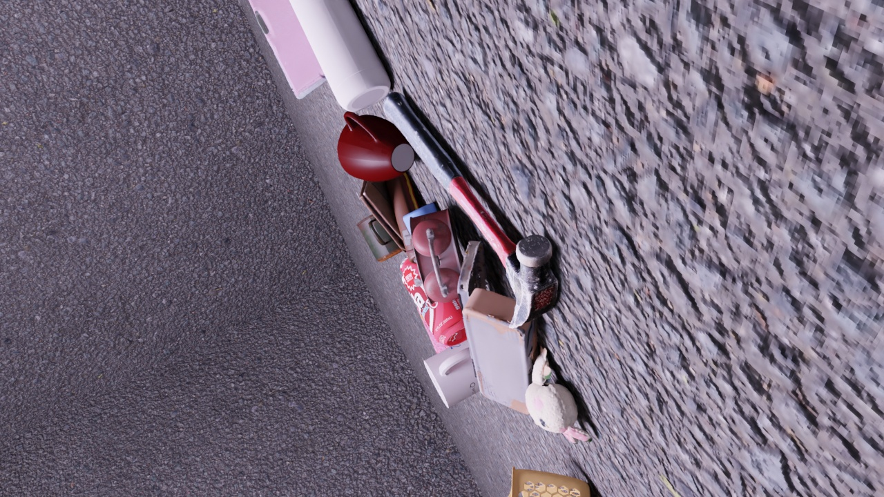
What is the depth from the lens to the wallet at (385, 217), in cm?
95.7
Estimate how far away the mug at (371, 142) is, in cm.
81.4
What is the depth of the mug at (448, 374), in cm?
99.1
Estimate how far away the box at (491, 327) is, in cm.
75.2
